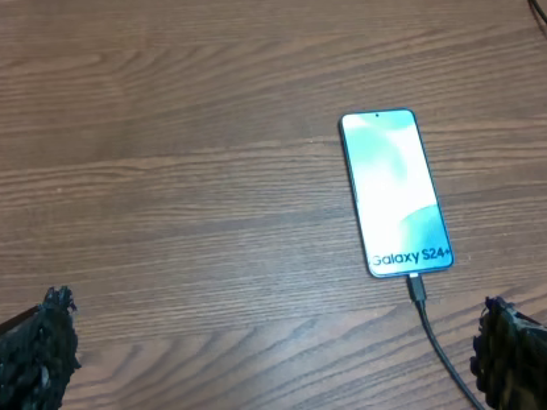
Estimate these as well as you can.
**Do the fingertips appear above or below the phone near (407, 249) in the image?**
below

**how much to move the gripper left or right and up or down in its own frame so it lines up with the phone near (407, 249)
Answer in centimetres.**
11 cm to the right, 15 cm down

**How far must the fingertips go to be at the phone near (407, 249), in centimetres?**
30 cm

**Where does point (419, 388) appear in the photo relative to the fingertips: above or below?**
below

